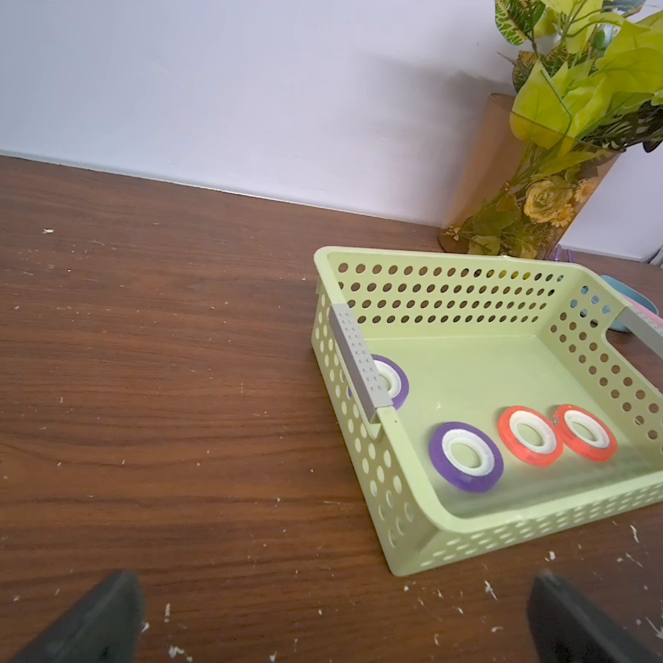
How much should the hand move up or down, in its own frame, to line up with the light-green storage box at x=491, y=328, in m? down: 0.071 m
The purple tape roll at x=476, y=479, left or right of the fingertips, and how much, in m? right: 0.098 m
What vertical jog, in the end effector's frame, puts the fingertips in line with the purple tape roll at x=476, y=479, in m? down: 0.106 m
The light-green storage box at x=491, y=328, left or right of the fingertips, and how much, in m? right: 0.166 m
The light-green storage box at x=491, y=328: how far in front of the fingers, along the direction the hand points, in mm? 322 mm
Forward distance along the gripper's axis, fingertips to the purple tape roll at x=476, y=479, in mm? 147 mm
